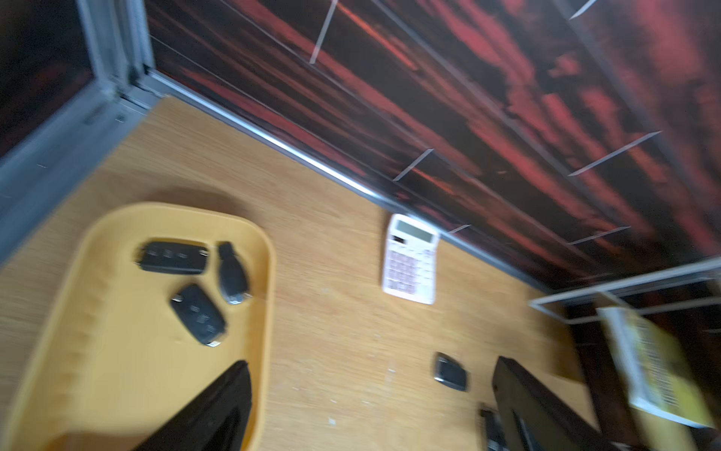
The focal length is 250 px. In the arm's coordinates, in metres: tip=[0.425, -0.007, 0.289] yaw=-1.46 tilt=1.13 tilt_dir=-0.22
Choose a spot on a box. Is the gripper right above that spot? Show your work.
Box: at (113, 346)
Going straight down, the gripper lands at: (234, 388)
Gap right in the image ≈ -0.122 m
Gap up in the image ≈ 0.034 m
Image right, in the arm's axes = (cos(yaw), sin(yaw)) = (cos(-1.46), sin(-1.46)) = (0.111, -0.994)
Image up, in the arm's axes = (-sin(yaw), cos(yaw)) = (0.994, 0.111)
Move = gap right × image right + gap up × image up = -0.122 × (0.111, -0.994) + 0.034 × (0.994, 0.111) = (0.020, 0.125) m
Target = tip + move = (0.425, -0.007) + (0.020, 0.125) = (0.445, 0.118) m
Length of the move = √(0.020² + 0.125²) = 0.127 m
Lined up (within 0.02 m)? 0.127 ≥ 0.02, so no
